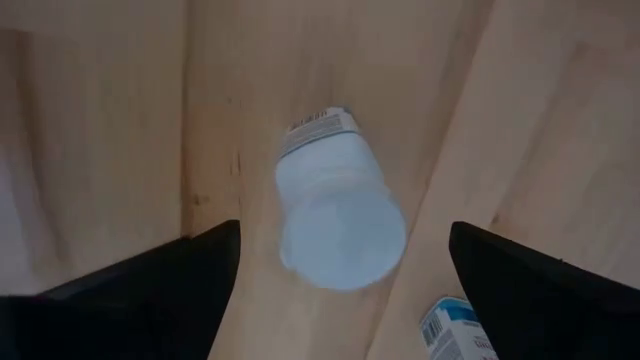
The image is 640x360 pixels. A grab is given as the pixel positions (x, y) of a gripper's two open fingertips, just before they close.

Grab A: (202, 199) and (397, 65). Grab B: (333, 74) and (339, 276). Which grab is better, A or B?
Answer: B

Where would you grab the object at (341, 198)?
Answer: [[251, 203], [415, 178]]

